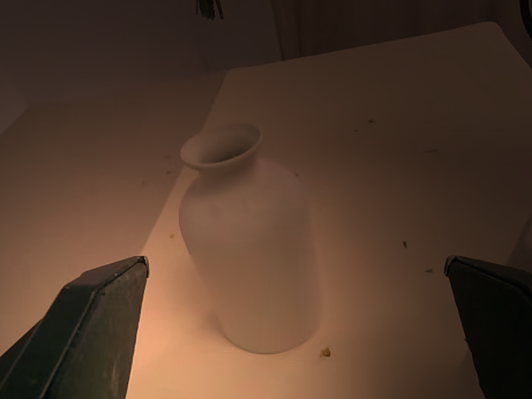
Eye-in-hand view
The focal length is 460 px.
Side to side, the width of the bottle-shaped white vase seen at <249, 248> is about 73 millimeters.
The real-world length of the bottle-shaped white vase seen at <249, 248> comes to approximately 150 millimeters.
